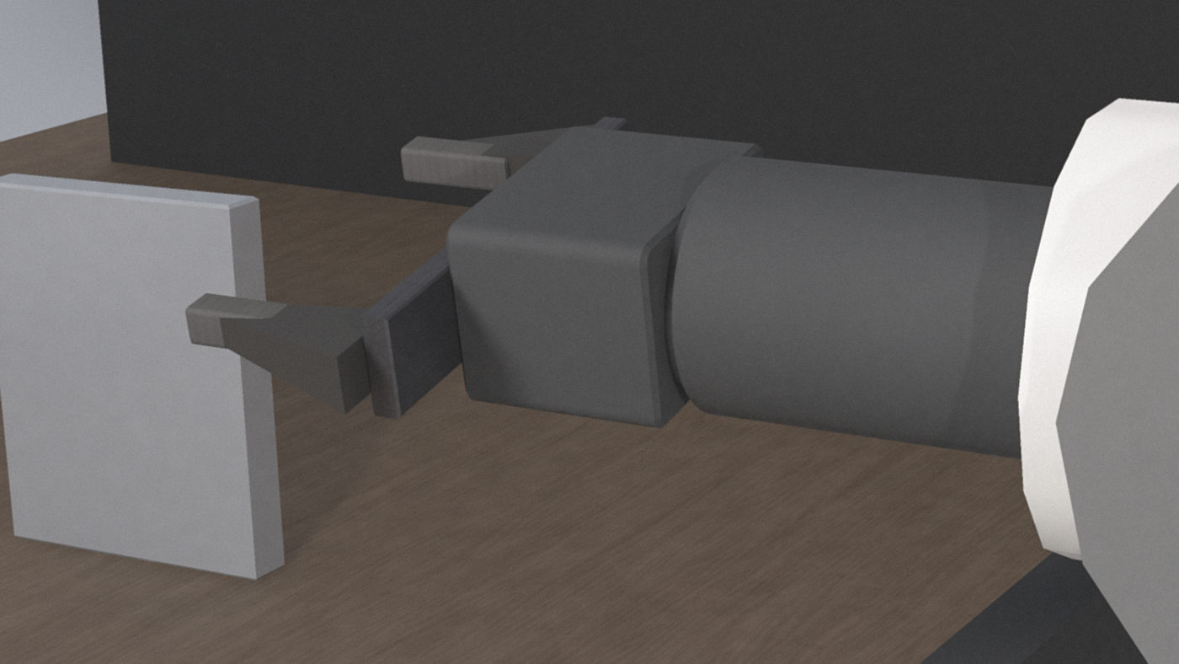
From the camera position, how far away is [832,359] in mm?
494

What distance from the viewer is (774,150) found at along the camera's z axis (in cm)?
464.2

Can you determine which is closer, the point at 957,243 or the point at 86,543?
the point at 957,243

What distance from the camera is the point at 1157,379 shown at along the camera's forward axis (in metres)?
0.44

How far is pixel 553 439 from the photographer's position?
368.0 cm

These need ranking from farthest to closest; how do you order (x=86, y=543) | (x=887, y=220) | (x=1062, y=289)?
(x=86, y=543)
(x=887, y=220)
(x=1062, y=289)

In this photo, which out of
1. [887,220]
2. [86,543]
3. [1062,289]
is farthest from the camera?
[86,543]

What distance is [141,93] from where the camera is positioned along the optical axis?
18.043 feet

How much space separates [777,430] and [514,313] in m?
3.18

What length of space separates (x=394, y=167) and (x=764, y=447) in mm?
1710

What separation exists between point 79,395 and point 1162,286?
2.91 m

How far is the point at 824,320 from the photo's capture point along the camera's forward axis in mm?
492

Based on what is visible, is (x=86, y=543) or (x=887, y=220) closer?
(x=887, y=220)

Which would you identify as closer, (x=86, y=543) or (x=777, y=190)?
(x=777, y=190)

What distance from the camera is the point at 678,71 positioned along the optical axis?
15.486ft

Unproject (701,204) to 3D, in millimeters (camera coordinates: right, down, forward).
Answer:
(20, -23, 508)

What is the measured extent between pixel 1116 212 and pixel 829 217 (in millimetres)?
59

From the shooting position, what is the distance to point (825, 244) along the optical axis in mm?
494

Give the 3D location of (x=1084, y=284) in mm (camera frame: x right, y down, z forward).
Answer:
(81, -8, 455)

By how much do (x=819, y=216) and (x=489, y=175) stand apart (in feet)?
0.36

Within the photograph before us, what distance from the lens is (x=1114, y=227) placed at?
457 millimetres

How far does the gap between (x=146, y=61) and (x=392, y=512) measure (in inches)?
89.63

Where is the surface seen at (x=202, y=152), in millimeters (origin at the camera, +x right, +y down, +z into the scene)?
(-755, -349, 5438)
